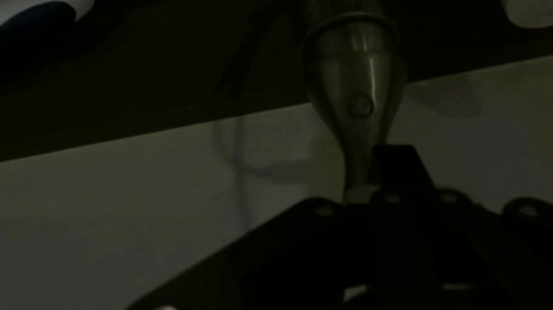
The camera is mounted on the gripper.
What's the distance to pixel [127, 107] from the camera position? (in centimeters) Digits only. 35.2
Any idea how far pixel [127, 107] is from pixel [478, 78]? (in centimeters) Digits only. 24.9
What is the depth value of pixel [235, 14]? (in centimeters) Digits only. 35.9
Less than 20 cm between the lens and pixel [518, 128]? no
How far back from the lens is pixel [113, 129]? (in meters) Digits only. 0.350
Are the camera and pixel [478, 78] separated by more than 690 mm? no
